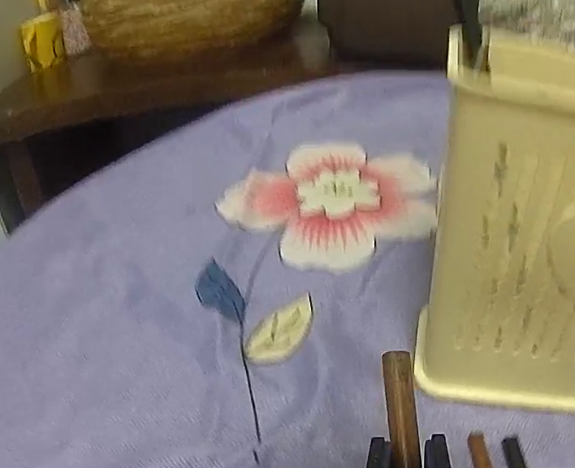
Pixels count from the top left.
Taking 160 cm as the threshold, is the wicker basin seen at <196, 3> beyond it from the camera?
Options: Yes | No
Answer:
No
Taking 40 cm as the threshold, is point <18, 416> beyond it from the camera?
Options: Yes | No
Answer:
No
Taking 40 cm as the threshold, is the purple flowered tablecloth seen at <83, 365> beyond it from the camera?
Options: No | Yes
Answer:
No
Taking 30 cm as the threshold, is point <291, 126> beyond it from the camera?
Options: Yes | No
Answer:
Yes
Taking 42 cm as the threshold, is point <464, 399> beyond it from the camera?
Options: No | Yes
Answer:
No
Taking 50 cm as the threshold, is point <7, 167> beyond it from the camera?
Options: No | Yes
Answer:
Yes
